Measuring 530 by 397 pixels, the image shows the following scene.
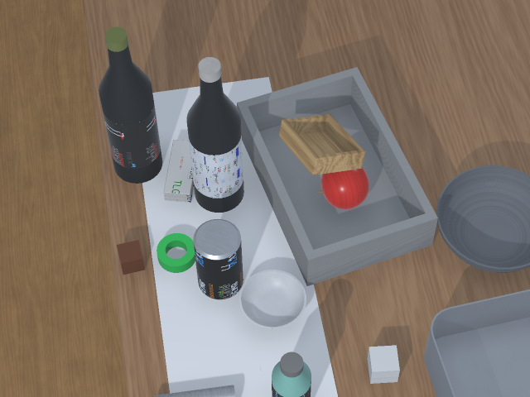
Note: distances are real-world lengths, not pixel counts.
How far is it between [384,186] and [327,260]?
19.5 cm

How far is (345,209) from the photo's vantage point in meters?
1.79

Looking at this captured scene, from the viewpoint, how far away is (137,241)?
5.659 feet

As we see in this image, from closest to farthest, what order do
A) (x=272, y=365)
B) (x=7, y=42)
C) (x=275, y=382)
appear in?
1. (x=275, y=382)
2. (x=272, y=365)
3. (x=7, y=42)

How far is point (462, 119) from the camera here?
6.179 ft

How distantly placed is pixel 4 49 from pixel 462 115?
158.7 cm

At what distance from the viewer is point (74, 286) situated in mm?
2697

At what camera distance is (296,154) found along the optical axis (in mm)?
1736

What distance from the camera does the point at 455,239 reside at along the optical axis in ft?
5.73

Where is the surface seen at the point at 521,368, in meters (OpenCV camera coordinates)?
(0.356, 0.237, 1.639)

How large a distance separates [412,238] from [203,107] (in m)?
0.37

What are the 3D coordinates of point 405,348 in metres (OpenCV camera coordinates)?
(0.198, 0.212, 1.662)

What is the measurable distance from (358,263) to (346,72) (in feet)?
1.04

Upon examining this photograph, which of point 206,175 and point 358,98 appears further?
point 358,98

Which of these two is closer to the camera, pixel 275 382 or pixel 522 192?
pixel 275 382

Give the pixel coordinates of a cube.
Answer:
[131,257]

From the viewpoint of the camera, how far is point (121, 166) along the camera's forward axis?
179.3 cm

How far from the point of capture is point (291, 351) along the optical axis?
1.66m
